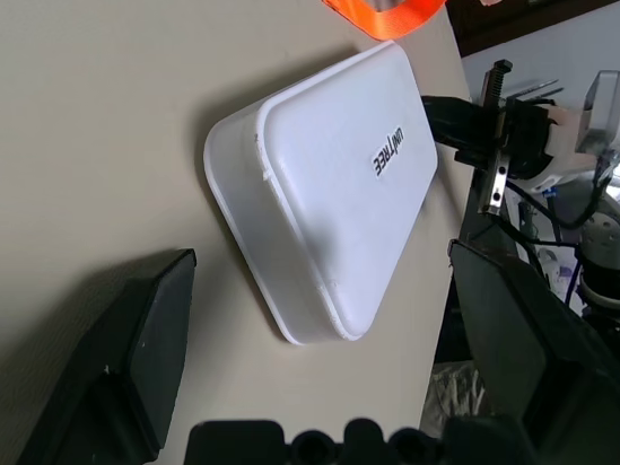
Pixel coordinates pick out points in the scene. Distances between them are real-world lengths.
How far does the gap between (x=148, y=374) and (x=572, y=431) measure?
0.077m

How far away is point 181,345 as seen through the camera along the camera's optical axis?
0.106 m

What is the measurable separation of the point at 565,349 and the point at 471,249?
0.040 metres

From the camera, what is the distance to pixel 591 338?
3.22 inches

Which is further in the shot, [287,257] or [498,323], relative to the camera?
[287,257]

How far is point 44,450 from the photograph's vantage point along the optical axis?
0.207ft

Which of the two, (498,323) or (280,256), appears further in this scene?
(280,256)

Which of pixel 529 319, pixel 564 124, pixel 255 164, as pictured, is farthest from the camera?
pixel 564 124

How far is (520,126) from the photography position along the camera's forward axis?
35.3 centimetres

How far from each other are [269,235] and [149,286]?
2.17 inches

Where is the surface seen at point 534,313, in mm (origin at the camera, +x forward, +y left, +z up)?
(87, -43, -16)

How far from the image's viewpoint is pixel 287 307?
0.159 metres

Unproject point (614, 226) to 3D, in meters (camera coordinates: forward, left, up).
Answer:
(0.389, -0.260, 0.005)

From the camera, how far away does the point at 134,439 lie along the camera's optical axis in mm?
84

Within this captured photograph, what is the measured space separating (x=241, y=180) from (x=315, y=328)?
0.196ft

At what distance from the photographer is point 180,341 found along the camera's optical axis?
0.106 metres

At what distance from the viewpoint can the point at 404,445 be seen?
6.6 centimetres

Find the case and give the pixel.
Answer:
(322, 196)
